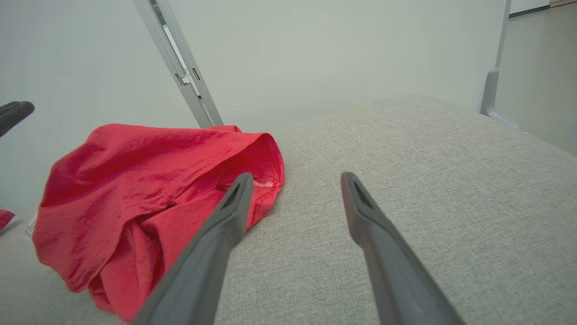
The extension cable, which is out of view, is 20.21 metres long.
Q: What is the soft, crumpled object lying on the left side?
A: It is a piece of red fabric, possibly a garment.
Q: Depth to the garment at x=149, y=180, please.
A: Roughly 0.23 metres.
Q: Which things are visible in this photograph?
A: Red fabric, gripper fingers, grey surface, pale panels, metal posts
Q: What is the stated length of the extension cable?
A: The stated length of the extension cable is 20.21 metres.
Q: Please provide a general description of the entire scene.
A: A crumpled piece of red fabric rests on the left side of a grey, textured surface. Two dark gripper fingers extend into the view from the bottom. Pale panels and grey metal supports stand in the background.
